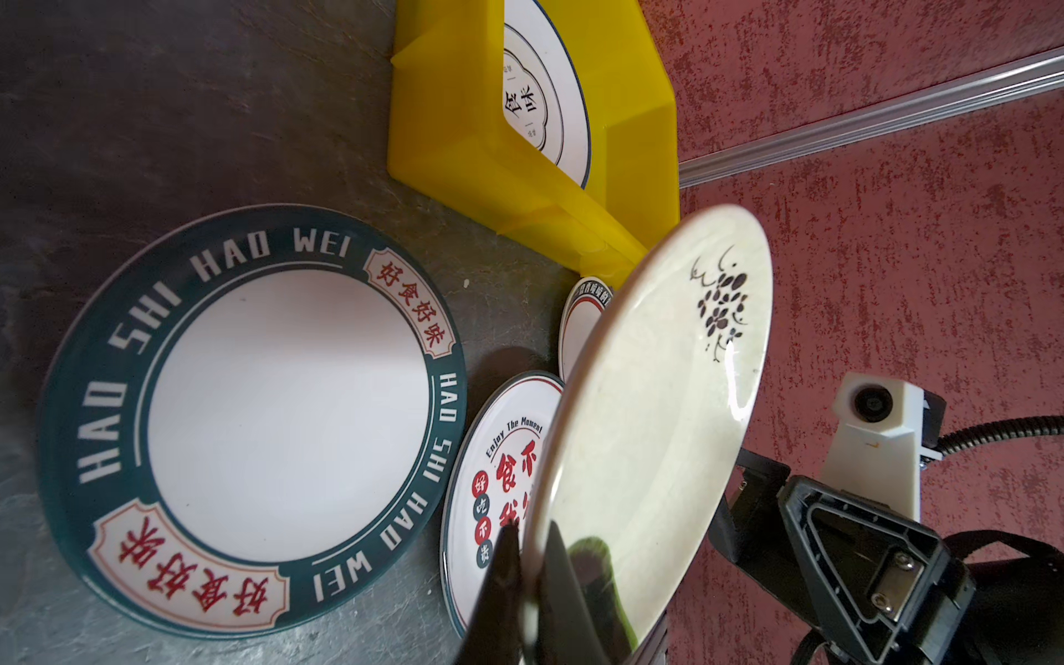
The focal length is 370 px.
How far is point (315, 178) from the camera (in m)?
0.20
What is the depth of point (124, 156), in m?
0.14
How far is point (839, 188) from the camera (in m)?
0.59
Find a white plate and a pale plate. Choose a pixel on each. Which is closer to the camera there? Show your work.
White plate: at (496, 467), depth ≈ 30.1 cm
Pale plate: at (252, 400), depth ≈ 16.7 cm
Comparison: 16.7 < 30.1
Answer: pale plate
